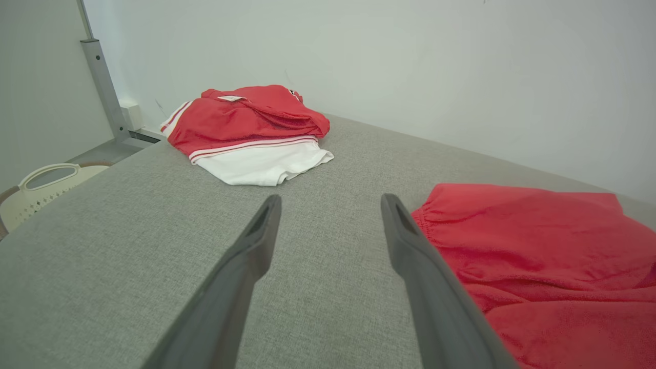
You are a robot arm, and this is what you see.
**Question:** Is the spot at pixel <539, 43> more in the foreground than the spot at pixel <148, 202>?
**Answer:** No.

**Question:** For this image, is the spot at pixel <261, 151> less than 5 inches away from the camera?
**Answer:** No.

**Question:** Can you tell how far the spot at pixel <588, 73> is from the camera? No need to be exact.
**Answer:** 18 inches.

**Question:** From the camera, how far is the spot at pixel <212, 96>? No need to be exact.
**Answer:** 15 inches.

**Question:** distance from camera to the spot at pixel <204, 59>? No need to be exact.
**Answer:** 27 inches.

